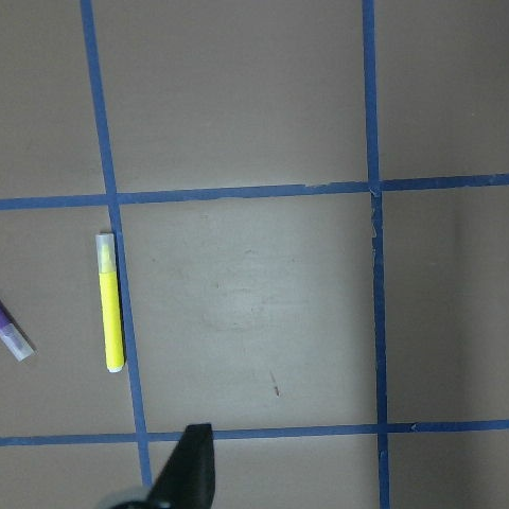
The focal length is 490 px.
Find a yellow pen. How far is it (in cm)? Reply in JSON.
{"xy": [105, 239], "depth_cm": 45.2}
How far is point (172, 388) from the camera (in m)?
0.487
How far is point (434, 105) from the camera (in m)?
0.433
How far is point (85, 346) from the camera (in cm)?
48.0
